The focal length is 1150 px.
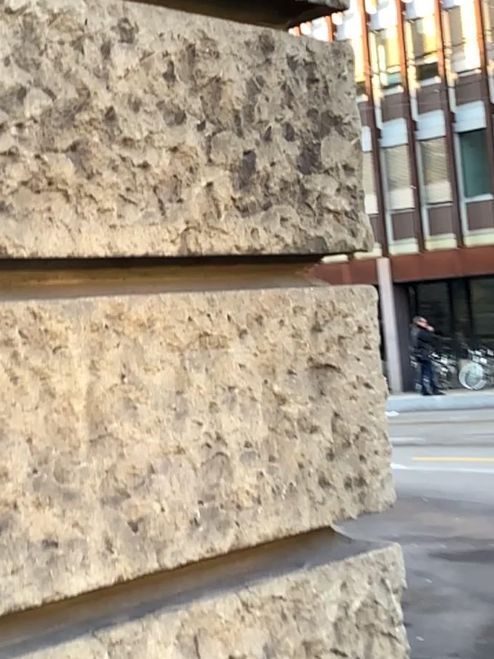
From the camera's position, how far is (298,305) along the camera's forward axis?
2.17 meters

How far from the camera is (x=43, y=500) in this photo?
5.69ft

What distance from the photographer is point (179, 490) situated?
1.93 meters

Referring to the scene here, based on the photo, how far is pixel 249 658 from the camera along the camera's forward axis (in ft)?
6.66

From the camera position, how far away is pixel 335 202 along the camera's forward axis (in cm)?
227

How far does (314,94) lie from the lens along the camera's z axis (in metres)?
2.26

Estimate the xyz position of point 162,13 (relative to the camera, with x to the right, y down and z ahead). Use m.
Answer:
(-0.15, -0.55, 1.97)

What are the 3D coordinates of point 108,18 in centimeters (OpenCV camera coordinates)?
(-23, -52, 187)

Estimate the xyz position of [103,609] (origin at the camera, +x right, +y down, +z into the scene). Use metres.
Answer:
(-0.23, 0.44, 1.86)

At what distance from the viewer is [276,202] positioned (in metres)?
2.15

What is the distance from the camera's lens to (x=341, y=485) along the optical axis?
7.52 feet

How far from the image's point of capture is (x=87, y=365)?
1805 millimetres
